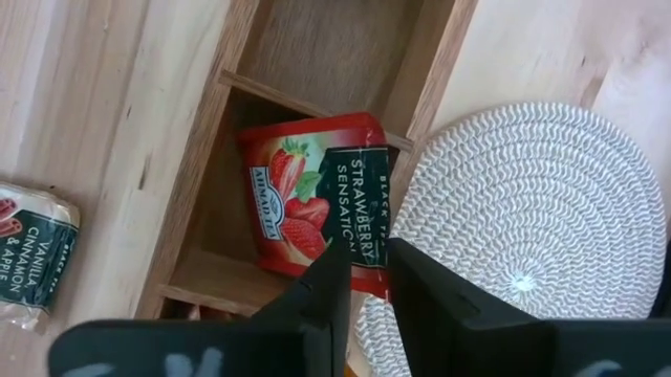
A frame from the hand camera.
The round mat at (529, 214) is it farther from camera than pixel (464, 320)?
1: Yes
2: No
1
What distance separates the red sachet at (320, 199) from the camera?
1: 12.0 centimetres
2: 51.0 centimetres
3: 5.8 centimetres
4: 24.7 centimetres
1
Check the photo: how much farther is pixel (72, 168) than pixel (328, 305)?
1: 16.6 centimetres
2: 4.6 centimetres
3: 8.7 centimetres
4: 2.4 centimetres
3
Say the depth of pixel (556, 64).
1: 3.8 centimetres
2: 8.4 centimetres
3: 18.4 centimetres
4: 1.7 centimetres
3
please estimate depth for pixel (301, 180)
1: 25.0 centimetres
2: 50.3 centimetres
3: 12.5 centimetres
3
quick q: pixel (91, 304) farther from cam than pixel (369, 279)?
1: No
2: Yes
2
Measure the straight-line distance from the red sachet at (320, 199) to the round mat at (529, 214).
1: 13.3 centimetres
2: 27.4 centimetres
1
